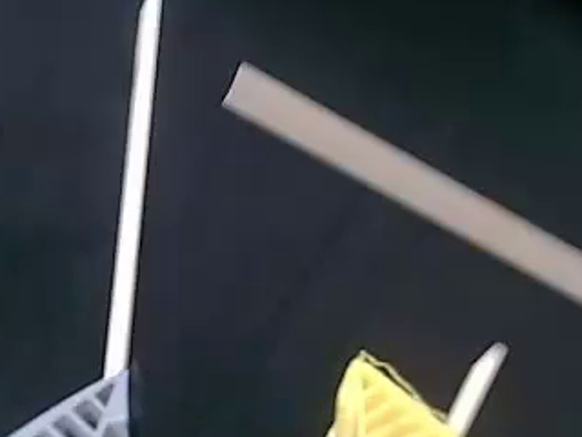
What's the z-distance of the surface at (x=19, y=228) from the camera?
26.1 centimetres
How far from the camera would you say the surface at (x=233, y=350) is?
26.9 centimetres
camera to the surface at (x=444, y=379) distance pls
29.0 centimetres
